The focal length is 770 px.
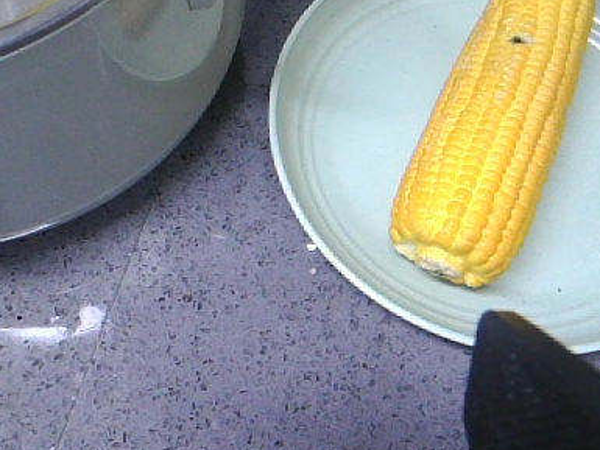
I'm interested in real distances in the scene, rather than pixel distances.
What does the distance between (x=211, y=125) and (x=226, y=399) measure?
12.5 centimetres

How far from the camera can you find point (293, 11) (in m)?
0.382

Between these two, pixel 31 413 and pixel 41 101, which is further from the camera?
pixel 31 413

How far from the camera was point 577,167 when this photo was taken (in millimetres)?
350

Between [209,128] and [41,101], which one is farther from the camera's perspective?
[209,128]

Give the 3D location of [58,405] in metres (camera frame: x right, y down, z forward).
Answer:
(-0.095, 0.071, 0.303)

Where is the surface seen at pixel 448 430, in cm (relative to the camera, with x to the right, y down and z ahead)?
(5.6, 7.9, 31.0)

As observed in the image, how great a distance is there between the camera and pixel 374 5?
365 mm

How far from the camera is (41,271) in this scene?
1.060 ft

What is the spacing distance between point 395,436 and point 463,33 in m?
0.189

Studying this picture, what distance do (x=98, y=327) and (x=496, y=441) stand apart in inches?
8.99

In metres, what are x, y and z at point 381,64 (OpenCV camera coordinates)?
(0.038, -0.075, 0.362)

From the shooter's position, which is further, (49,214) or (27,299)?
(27,299)

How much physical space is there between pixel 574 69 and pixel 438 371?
133mm

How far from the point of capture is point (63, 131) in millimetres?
251

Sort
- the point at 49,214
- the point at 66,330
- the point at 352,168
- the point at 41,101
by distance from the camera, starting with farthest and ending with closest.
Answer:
the point at 352,168, the point at 66,330, the point at 49,214, the point at 41,101

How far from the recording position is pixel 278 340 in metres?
0.319

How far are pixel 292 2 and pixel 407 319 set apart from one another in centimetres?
17.7

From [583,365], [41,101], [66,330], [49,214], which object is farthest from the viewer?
[66,330]

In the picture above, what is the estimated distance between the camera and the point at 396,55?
1.197 ft

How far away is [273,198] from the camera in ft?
1.125

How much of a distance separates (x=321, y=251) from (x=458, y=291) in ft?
0.194

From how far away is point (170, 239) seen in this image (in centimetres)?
33.2
